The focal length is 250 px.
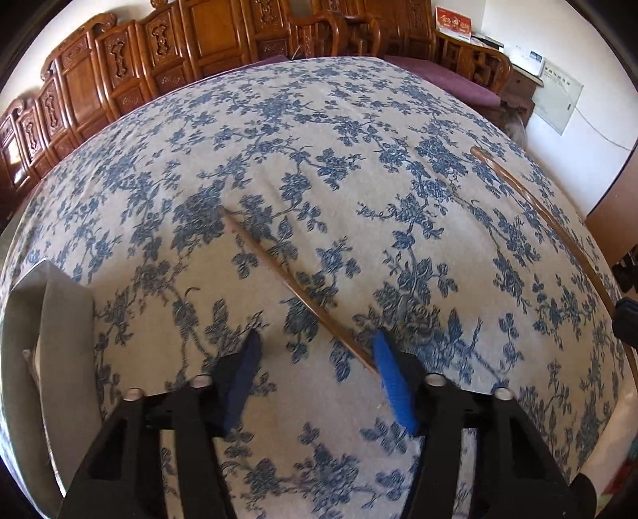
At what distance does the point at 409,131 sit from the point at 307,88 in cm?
18.3

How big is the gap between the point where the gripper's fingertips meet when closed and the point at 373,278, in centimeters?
4.7

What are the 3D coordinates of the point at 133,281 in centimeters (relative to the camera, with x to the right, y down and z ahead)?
(-14.0, 0.7, 14.7)

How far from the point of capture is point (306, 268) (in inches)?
5.85

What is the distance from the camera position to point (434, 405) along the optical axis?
0.065 metres

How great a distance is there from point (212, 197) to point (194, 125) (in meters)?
0.176

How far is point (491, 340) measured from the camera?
4.78 inches

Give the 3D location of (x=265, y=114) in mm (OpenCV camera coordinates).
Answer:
(-66, -195, 254)

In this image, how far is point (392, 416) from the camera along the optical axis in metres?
0.106

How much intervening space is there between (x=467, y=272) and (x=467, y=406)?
0.105 metres

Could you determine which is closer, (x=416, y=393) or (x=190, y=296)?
(x=416, y=393)

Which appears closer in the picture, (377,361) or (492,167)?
(377,361)

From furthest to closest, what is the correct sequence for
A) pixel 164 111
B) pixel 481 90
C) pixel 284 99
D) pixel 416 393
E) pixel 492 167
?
pixel 481 90 → pixel 164 111 → pixel 284 99 → pixel 492 167 → pixel 416 393

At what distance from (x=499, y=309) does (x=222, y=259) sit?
0.621 feet

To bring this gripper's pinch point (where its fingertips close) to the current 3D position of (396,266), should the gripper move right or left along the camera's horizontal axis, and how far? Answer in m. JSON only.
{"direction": "right", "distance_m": 0.049}

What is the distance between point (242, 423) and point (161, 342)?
0.232 feet

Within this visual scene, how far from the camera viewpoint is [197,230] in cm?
16.5

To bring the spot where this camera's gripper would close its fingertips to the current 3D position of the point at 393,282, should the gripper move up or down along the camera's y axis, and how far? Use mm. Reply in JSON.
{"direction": "up", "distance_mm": 29}

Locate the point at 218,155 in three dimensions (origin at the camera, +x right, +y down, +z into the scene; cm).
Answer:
(-10.1, -11.7, 21.3)

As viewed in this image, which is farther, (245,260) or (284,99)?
(284,99)

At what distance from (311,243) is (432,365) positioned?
0.104m

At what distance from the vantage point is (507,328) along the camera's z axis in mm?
124

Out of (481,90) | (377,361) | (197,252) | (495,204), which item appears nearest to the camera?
(377,361)

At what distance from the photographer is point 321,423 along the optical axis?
4.18 inches

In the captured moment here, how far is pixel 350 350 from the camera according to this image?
124mm

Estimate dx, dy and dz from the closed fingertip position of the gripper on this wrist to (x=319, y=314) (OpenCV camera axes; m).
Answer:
(0.001, -0.011, 0.004)

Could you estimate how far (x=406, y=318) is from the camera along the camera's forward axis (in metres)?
0.132
